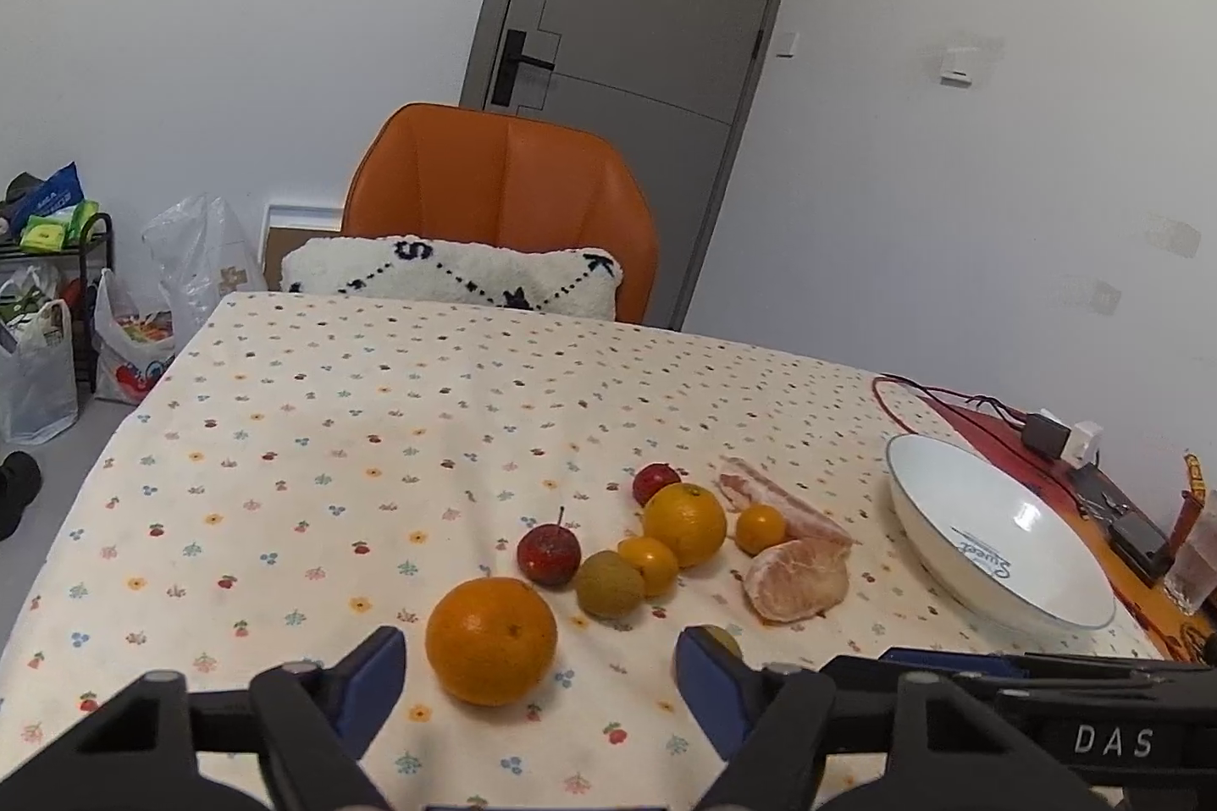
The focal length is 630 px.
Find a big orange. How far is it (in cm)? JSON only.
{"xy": [489, 640], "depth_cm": 18.8}
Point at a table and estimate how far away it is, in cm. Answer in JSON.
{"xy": [349, 432], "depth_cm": 32.2}
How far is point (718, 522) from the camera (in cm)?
28.3
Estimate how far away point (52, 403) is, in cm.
128.7
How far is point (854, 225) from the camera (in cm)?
132.6
